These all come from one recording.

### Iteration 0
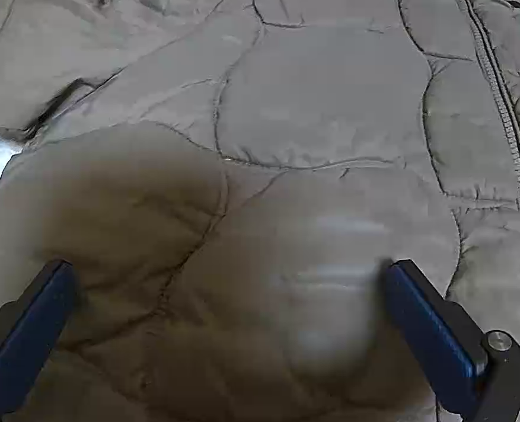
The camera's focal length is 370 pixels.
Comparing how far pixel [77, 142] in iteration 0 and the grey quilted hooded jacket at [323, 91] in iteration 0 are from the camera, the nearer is pixel [77, 142] in iteration 0.

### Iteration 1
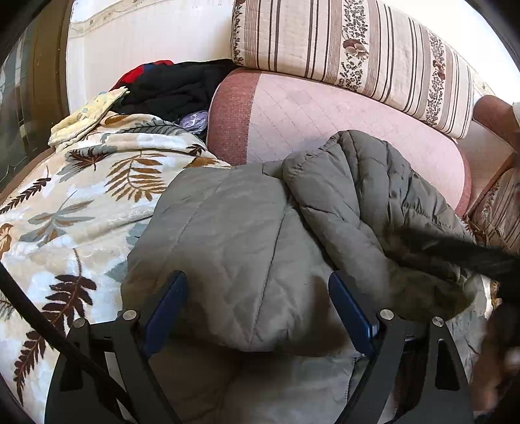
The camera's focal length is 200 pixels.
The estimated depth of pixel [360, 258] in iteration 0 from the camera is 12.5 centimeters.
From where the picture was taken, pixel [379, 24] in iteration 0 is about 19.2 centimeters away.
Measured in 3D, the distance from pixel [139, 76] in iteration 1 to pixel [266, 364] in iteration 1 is 73.4 centimeters.
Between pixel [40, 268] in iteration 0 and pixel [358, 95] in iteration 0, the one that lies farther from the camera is pixel [358, 95] in iteration 0.
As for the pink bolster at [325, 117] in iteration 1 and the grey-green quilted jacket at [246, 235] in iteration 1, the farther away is the pink bolster.
